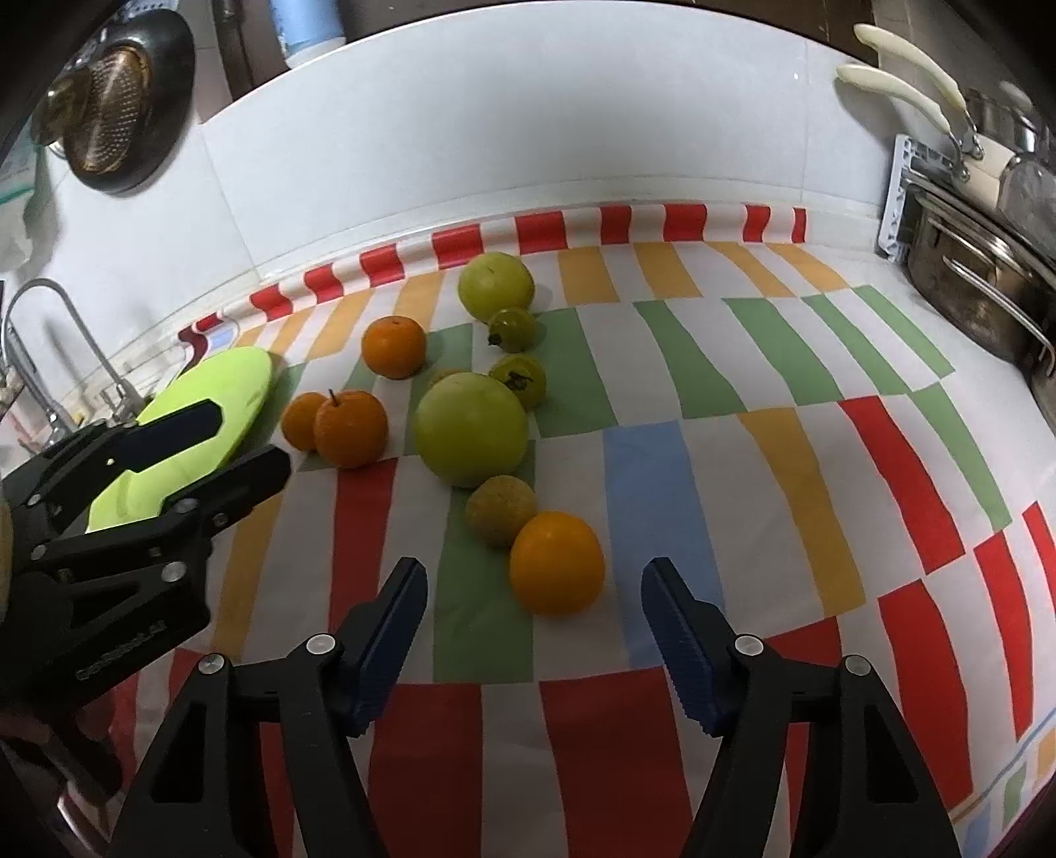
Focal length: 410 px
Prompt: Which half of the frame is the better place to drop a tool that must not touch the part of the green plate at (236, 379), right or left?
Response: Right

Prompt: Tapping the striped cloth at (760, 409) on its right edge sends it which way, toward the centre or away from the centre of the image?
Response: Toward the centre

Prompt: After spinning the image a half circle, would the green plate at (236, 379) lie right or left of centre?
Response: Right

